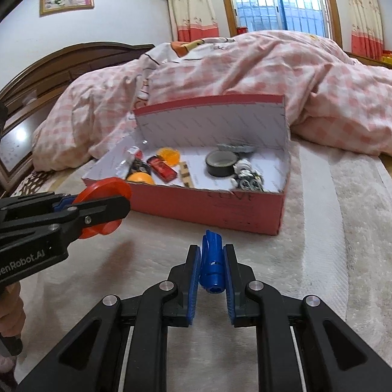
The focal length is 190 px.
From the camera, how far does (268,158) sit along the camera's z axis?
0.828 ft

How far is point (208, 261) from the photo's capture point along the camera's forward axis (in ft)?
0.360

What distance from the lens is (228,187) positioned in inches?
8.83

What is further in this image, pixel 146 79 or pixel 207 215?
pixel 146 79

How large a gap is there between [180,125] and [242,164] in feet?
0.505

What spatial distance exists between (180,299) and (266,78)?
0.303 meters

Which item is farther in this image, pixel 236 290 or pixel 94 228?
pixel 94 228

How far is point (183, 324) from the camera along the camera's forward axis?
2.56 inches

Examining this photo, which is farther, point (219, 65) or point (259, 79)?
point (219, 65)

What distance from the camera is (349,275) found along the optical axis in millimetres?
106

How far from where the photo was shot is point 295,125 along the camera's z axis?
0.273 m

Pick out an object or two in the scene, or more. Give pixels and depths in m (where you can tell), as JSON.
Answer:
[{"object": "open red cardboard box", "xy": [242, 211], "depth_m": 0.157}, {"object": "orange plastic disc", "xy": [104, 188], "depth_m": 0.137}, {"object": "dark headboard", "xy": [61, 66]}]

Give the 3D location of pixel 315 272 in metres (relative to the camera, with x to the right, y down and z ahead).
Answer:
(0.099, 0.064, 0.123)

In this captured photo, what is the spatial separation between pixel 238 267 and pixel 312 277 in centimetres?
8.4

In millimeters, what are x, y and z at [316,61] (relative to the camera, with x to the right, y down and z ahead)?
(202, -242, 208)

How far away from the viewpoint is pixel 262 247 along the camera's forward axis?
15.6 centimetres

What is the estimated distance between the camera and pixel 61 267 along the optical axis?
19.4 cm

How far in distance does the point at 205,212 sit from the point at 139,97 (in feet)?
1.048
